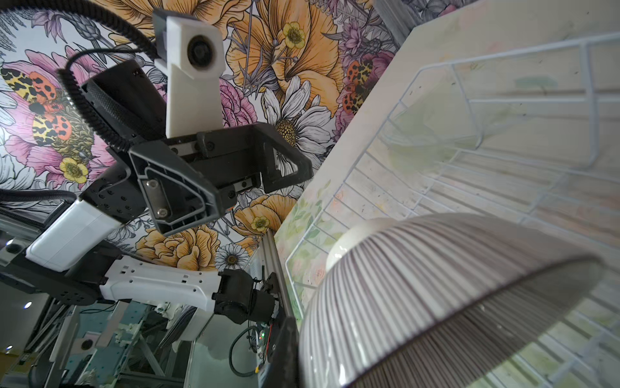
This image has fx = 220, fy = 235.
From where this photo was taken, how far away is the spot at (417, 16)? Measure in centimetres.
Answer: About 60.6cm
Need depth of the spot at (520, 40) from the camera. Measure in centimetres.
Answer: About 32.7cm
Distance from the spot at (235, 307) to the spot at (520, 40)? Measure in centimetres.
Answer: About 62.9cm
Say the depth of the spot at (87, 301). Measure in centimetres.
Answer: About 35.9cm
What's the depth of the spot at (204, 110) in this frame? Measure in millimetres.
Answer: About 187mm
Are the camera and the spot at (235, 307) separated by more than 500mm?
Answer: No
